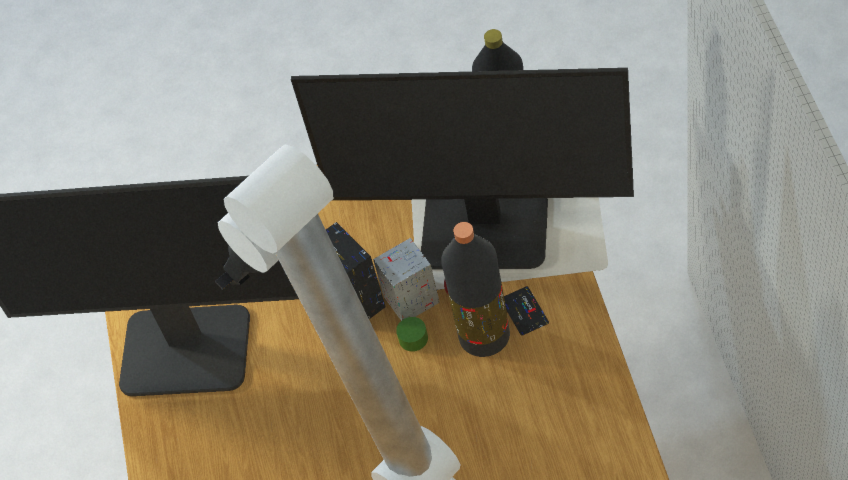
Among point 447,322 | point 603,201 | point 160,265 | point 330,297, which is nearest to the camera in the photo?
point 330,297

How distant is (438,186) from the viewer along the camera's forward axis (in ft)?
8.932

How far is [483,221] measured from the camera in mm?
2815

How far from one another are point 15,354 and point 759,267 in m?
1.779

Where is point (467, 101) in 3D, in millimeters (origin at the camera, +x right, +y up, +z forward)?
(69, 220, 2527)

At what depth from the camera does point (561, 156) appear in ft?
8.611

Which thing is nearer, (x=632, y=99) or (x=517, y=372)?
(x=517, y=372)

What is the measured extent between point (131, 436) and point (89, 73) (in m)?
1.729

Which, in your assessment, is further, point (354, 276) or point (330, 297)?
point (354, 276)

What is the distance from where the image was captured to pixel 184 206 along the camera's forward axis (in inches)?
94.69

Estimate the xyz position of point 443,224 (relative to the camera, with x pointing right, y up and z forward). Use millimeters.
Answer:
(35, 28, 2833)

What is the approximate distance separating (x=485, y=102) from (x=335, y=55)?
64.20 inches

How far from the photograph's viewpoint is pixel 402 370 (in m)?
2.685

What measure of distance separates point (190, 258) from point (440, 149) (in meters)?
0.451

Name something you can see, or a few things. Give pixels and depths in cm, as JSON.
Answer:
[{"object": "card", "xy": [525, 311], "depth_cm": 271.8}, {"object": "bottle", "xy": [475, 292], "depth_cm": 251.6}]

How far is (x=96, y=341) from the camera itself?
12.124 feet

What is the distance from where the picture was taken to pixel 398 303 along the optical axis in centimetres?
268.4

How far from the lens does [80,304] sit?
2636 mm
